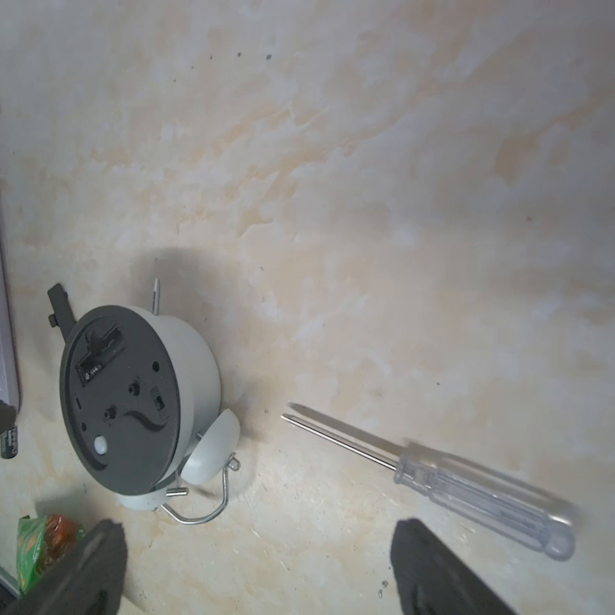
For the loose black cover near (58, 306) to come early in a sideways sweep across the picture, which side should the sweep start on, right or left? left
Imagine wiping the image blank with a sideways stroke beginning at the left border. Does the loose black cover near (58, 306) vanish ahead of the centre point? yes
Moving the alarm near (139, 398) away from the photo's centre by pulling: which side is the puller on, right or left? left
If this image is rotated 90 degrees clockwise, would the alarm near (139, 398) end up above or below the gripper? above
